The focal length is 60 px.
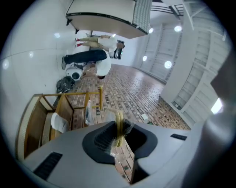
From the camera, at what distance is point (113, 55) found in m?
4.654

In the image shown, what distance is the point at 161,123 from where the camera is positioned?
707mm

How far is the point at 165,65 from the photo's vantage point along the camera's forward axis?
2.791 meters

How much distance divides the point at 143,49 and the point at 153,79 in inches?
167.10

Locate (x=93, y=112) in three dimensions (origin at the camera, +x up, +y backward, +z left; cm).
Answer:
(-26.2, -71.1, 35.2)

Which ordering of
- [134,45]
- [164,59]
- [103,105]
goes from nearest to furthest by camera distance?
1. [103,105]
2. [164,59]
3. [134,45]

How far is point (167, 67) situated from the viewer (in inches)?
105.08

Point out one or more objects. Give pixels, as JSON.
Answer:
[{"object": "rack", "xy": [40, 121]}, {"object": "white slipper", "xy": [59, 122]}]

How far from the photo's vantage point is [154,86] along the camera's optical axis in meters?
2.055

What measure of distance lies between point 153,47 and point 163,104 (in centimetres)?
589.7

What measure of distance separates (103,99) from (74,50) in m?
1.839

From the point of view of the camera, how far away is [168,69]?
325.6 centimetres

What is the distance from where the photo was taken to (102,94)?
106.7cm

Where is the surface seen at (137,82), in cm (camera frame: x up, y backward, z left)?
(37.8, -196.1, -67.5)

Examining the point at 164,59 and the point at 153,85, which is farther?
the point at 164,59

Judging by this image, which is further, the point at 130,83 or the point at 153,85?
the point at 153,85

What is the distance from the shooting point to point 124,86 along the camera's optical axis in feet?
4.911

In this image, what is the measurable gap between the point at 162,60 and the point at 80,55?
5.546m
